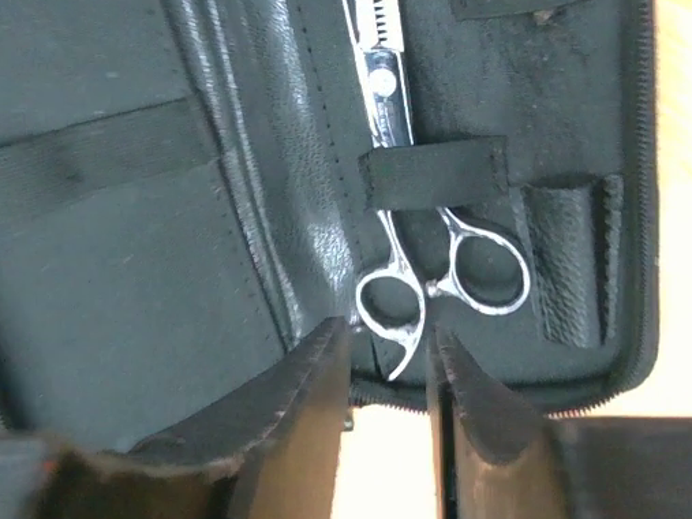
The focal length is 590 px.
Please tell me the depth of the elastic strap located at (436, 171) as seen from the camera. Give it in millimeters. 161 mm
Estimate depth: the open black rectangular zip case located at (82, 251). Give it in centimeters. 17.6 cm
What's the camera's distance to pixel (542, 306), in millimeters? 178 mm
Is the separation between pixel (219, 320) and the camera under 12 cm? No
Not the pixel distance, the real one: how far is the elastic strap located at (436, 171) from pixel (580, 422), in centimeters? 13.2 cm
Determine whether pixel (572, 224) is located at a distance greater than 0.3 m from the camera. No
